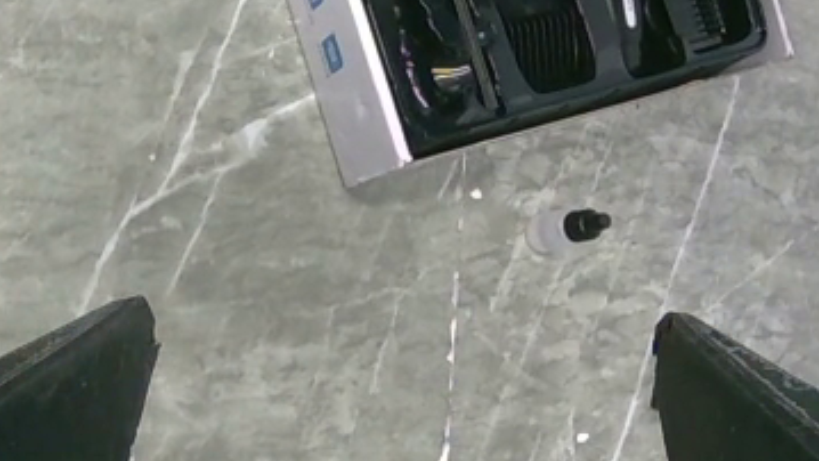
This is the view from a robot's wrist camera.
The off-center distance of the box at (539, 26) from the gripper centerline is 5.3 cm to the right.
Projected onto the approach axis, the distance from the fingertips to the box at (539, 26) comes to 27.2 cm.
